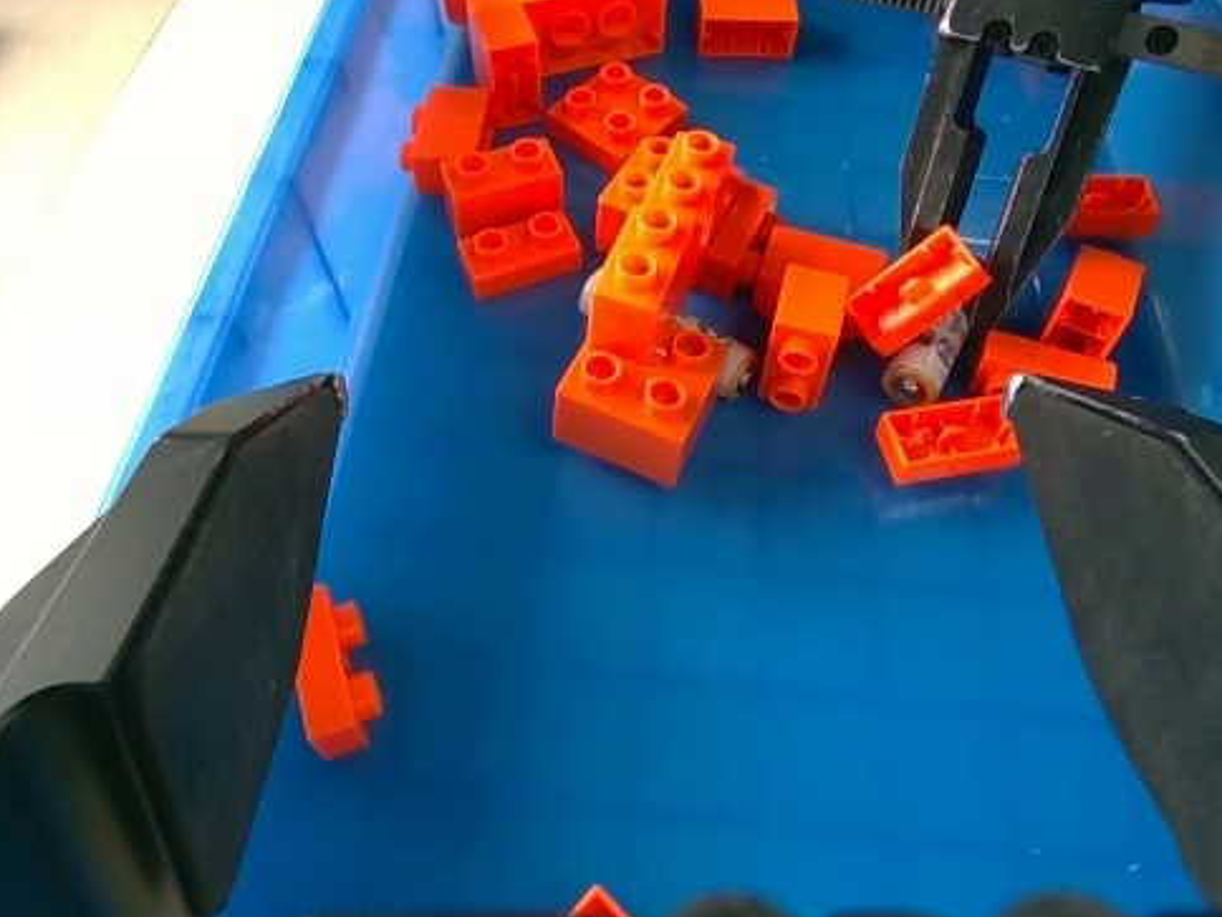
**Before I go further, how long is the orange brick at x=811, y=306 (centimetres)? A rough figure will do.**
Roughly 3 cm.

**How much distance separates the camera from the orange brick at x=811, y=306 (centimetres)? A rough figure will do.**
The orange brick at x=811, y=306 sits about 22 cm away.

